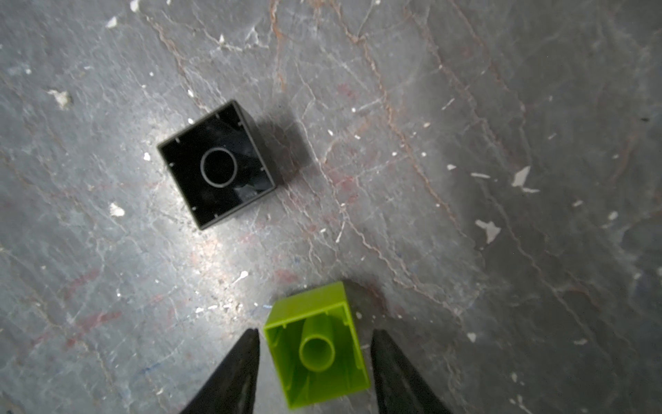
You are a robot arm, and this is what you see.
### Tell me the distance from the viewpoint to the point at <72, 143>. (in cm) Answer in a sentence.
Relative to the camera, the point at <72, 143> sits at a depth of 10.4 cm.

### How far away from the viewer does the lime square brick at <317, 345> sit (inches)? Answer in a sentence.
The camera sees the lime square brick at <317, 345> at a depth of 3.8 in.

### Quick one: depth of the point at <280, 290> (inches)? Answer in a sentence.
The estimated depth of the point at <280, 290> from the camera is 4.2 in.

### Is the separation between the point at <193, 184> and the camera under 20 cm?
yes

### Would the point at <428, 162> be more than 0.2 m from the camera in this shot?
no

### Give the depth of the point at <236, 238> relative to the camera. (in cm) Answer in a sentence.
From the viewpoint of this photo, the point at <236, 238> is 10.5 cm away.

